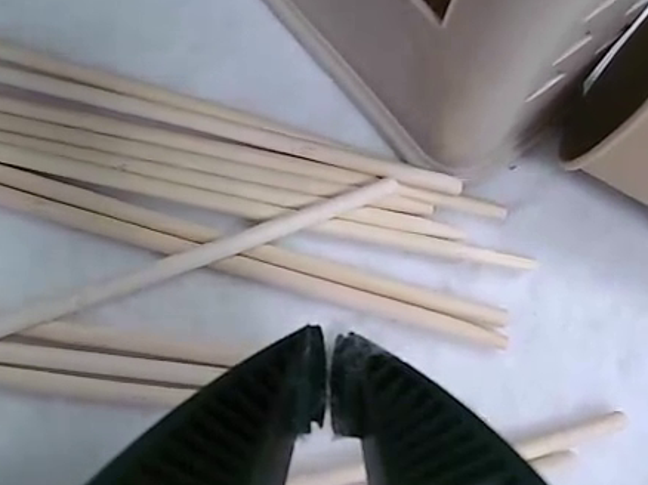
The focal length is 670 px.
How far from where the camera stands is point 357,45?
0.201 meters

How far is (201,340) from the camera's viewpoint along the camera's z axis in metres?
0.186

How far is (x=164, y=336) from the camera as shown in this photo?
18.5 centimetres

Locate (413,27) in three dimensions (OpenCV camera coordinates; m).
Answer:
(0.023, -0.054, 0.170)

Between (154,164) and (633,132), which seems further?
(154,164)

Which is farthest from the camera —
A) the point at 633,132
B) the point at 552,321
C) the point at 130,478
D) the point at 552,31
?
the point at 552,321

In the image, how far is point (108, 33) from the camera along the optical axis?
0.721ft

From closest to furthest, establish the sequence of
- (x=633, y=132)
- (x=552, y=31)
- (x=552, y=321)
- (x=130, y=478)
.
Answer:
(x=130, y=478) < (x=552, y=31) < (x=633, y=132) < (x=552, y=321)

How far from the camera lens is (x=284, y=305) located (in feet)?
0.630

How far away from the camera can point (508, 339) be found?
19.3 cm

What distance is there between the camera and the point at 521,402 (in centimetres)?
18.7

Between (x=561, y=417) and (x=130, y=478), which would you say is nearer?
(x=130, y=478)

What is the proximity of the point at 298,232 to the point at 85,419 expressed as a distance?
7.7 cm

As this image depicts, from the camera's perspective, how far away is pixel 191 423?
0.357ft

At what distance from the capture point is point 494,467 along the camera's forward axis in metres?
0.094

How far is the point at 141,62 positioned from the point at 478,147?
109 mm

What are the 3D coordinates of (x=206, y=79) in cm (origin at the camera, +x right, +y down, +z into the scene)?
(-3.7, -5.2, 21.7)

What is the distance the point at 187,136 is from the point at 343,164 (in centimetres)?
4.8

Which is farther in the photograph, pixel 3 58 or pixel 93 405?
pixel 3 58

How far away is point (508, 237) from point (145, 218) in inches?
4.30

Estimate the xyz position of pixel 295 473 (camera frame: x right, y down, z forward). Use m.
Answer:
(-0.008, 0.061, 0.175)

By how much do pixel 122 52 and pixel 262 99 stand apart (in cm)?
4.6

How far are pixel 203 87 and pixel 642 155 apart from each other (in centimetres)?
13.2
